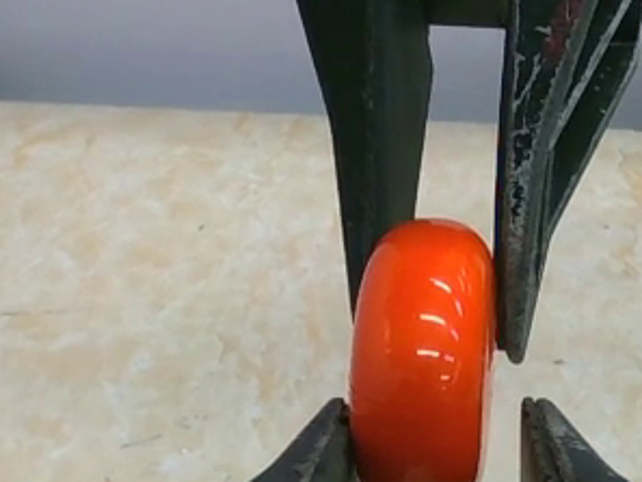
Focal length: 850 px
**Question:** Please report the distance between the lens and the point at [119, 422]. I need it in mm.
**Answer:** 524 mm.

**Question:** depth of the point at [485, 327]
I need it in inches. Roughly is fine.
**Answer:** 5 in.

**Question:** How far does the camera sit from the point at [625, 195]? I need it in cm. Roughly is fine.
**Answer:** 65 cm.

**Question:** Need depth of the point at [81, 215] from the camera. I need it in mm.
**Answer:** 695 mm.

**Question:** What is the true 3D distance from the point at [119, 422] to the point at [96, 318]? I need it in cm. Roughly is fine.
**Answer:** 10 cm.

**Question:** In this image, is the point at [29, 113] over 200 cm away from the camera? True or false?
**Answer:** False.

